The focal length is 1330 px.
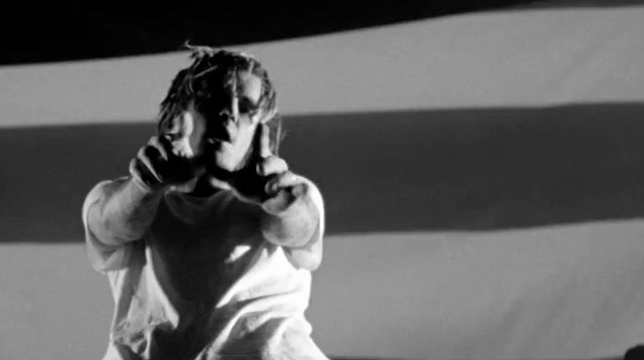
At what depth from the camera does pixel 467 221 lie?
11.0ft

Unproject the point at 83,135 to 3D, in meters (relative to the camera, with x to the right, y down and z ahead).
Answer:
(-0.62, -0.12, 3.41)

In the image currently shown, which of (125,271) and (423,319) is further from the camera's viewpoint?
(423,319)

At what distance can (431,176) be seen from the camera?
3422 millimetres

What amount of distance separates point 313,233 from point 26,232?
1798mm

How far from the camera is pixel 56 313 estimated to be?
323cm

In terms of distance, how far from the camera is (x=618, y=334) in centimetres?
320

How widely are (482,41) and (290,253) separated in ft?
6.32

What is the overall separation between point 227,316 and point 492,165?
75.1 inches

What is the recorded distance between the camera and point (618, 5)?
350cm

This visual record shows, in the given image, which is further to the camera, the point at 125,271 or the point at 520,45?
the point at 520,45

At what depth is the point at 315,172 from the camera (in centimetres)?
339

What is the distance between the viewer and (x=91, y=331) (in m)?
3.23

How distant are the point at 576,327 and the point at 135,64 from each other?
129cm

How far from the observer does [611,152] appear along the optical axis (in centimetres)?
338

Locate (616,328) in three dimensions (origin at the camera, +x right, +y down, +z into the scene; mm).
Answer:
(691, 351, 3212)

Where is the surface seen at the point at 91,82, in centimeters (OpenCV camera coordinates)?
(-60, -25, 345)

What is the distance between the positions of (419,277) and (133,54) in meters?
0.93

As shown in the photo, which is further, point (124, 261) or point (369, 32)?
point (369, 32)

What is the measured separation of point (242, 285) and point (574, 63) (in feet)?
6.62

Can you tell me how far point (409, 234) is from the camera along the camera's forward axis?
3.34 m
